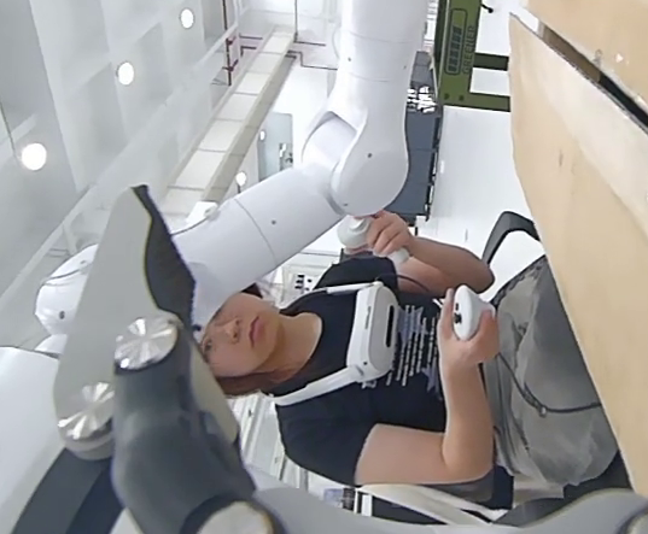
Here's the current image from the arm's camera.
What is the Euclidean distance between point (69, 408) and point (550, 410)? Answer in m. Format: JSON
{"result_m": 0.80}
What's the z-distance of point (163, 12) from the camera? Answer in m. Format: JSON
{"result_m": 6.38}
In this picture, how far from the camera is point (79, 107)? Answer in m. Format: JSON
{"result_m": 5.74}
depth from camera for point (44, 12)
Answer in m. Format: JSON
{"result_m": 5.15}
How far does point (141, 105) lie from the point of view of this shot? Answer in m. Format: JSON
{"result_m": 6.44}
Do you think point (550, 410) or point (69, 408) is closer to the camera? Format: JSON
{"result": "point (69, 408)"}
Work out how far point (56, 518) is from the camera's viewpoint. Answer in m. Format: JSON
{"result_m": 0.08}
